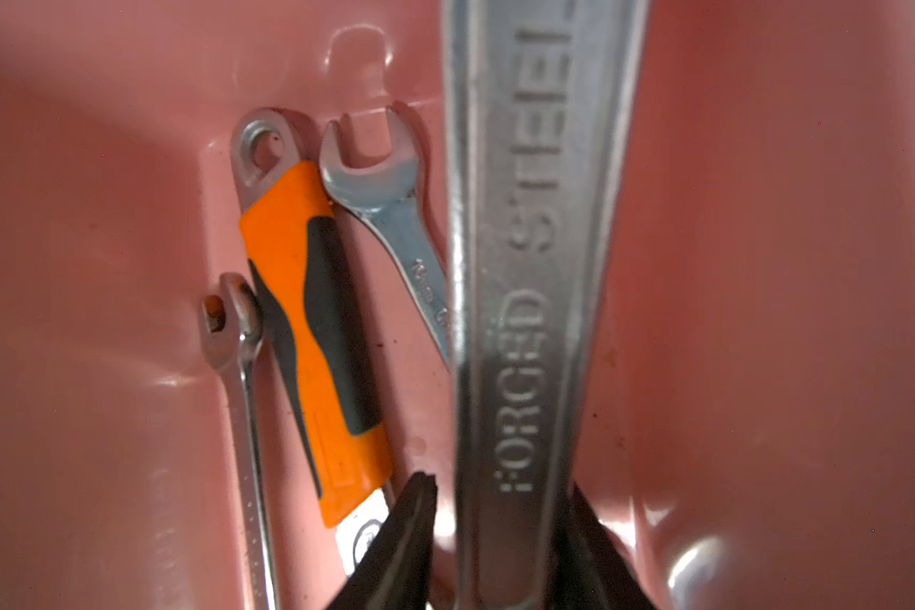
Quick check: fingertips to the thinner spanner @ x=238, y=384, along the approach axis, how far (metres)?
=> around 0.03 metres
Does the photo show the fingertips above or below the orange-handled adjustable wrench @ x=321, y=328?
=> below
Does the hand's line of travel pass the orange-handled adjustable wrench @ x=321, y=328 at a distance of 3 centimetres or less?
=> no
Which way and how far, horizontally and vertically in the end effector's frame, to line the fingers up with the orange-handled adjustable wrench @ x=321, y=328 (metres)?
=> 0.05 metres to the left, 0.03 metres up
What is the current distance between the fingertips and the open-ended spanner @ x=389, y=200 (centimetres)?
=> around 9 centimetres
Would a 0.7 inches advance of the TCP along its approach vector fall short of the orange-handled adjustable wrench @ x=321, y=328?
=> yes
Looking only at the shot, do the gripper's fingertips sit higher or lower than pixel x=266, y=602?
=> higher
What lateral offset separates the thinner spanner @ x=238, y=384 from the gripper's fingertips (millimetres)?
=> 81 millimetres to the left
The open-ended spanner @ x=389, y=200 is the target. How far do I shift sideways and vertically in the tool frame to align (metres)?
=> 0.03 metres to the left, 0.06 metres up
